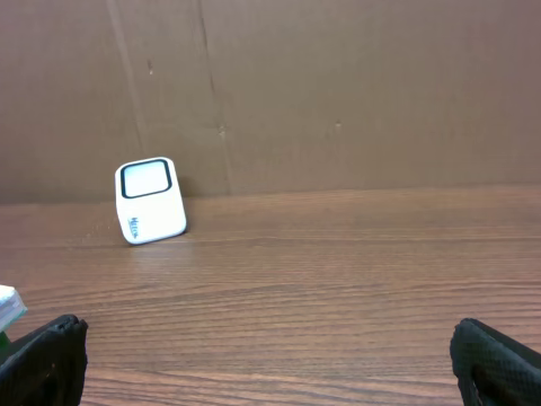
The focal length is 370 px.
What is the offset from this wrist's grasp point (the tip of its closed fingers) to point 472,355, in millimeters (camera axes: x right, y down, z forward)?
(47, 2, -9)

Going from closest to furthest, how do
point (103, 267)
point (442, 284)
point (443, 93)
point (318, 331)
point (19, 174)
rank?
1. point (318, 331)
2. point (442, 284)
3. point (103, 267)
4. point (443, 93)
5. point (19, 174)

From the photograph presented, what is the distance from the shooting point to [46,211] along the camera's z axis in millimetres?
685

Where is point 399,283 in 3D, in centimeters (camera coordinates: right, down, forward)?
(13.9, 8.7, 39.0)

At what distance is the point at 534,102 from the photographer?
1.708 ft

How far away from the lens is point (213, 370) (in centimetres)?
31.6

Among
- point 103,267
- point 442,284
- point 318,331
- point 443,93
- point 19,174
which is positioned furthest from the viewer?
point 19,174

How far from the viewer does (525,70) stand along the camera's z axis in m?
0.504

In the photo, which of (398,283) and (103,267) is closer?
(398,283)

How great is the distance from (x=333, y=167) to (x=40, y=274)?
1.493ft

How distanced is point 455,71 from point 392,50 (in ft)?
0.317

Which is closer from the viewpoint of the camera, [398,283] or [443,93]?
[398,283]

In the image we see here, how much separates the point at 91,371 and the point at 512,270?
433 mm

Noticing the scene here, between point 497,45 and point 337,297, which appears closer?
point 337,297

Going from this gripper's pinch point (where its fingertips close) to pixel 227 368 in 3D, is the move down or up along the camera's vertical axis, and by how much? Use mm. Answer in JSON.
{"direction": "down", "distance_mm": 108}

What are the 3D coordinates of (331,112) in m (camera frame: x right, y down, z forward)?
(0.097, -0.142, 0.572)

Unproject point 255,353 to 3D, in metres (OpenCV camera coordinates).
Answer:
(-0.013, 0.134, 0.327)

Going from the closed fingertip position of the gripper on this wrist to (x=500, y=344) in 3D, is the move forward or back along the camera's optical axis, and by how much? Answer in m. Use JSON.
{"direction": "back", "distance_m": 0.018}

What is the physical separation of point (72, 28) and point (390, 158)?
54.6 cm

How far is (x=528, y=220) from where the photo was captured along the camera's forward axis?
47.2cm

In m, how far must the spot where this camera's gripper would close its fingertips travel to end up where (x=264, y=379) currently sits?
0.235

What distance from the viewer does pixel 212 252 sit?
49.0 cm

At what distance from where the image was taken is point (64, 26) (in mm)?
576

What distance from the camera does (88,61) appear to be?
1.953 ft

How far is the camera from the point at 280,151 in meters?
0.613

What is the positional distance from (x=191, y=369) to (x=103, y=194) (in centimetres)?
49.0

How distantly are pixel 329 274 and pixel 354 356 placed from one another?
0.119 metres
